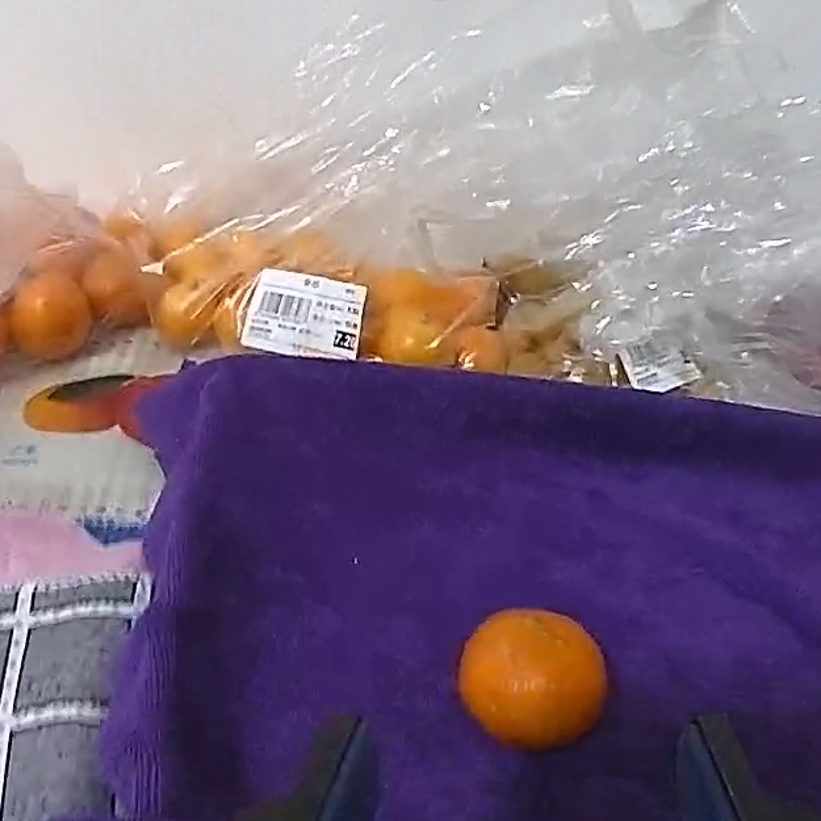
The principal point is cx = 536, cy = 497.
1. Determine the vector, in millimeters, from the camera's origin to the larger mandarin, with components along x right, y up, z backward.
(1, -40, -216)
